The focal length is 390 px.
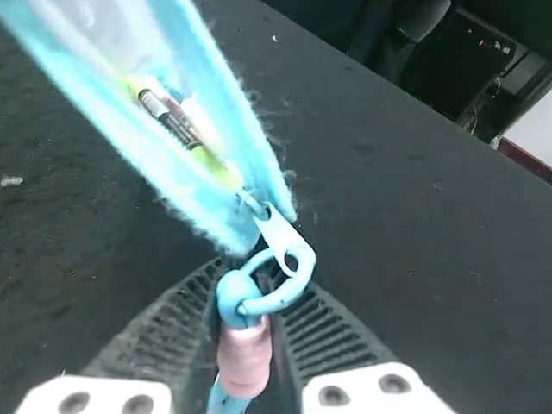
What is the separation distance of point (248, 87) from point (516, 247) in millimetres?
274

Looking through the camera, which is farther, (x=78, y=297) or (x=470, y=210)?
(x=470, y=210)

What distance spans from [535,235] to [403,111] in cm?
16.6

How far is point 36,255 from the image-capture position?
237mm

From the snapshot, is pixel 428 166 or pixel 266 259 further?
pixel 428 166

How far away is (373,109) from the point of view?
39.4cm

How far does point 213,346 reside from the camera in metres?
0.104

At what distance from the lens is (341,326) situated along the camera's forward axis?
97 mm

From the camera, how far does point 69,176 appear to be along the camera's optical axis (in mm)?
272

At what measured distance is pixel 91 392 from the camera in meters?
0.073

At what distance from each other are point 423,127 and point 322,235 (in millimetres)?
185

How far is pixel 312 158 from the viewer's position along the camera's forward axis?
33.7cm

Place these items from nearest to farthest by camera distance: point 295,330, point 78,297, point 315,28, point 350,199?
point 295,330 < point 78,297 < point 350,199 < point 315,28

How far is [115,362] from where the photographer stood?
0.277ft

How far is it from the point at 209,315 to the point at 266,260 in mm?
28

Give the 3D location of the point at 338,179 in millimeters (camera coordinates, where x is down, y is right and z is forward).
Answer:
(-20, 57, 330)

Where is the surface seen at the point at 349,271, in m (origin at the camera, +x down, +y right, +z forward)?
(0.049, 0.057, 0.284)
